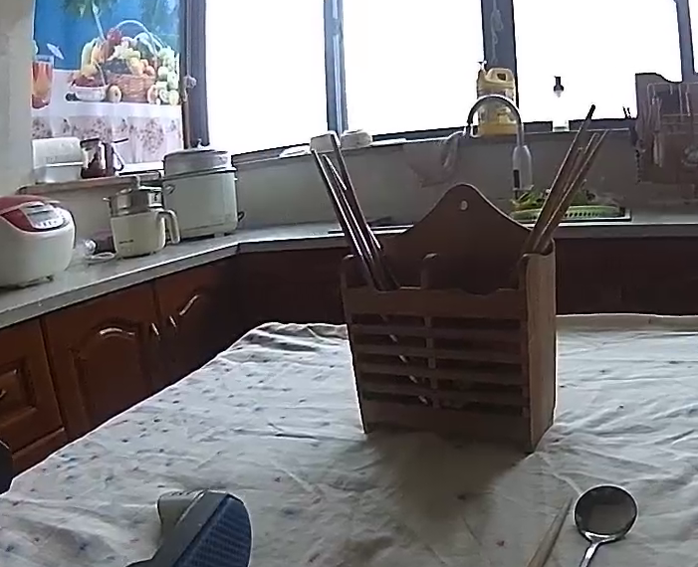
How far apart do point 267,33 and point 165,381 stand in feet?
5.331

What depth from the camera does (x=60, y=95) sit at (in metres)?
1.934

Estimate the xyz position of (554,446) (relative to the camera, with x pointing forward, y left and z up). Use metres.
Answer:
(0.406, -0.143, -0.116)

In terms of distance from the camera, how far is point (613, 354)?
1.899 feet

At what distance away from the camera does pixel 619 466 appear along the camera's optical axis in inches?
14.08

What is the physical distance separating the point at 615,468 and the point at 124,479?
1.170ft

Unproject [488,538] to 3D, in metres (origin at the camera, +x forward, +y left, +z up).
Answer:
(0.308, -0.072, -0.139)

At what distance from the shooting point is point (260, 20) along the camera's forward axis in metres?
2.472

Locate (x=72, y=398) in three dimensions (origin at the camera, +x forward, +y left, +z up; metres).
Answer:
(1.216, 0.610, -0.231)

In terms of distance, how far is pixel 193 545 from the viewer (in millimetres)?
92

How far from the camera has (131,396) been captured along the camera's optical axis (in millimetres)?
1378

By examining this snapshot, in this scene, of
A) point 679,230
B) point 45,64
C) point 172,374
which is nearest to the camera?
point 679,230

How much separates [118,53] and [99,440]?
207.7 cm

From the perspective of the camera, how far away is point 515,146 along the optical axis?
1895mm

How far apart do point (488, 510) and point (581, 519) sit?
0.059 meters

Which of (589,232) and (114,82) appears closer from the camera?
(589,232)

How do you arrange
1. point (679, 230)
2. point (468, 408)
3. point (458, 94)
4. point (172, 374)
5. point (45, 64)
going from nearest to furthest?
point (468, 408)
point (679, 230)
point (172, 374)
point (45, 64)
point (458, 94)

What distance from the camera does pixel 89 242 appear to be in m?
1.792

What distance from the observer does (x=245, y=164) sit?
7.884 ft

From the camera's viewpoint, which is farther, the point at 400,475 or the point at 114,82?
the point at 114,82

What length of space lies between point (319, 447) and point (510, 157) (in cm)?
163.5

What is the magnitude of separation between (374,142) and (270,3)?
85.4 centimetres

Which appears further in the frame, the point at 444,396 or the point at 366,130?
the point at 366,130
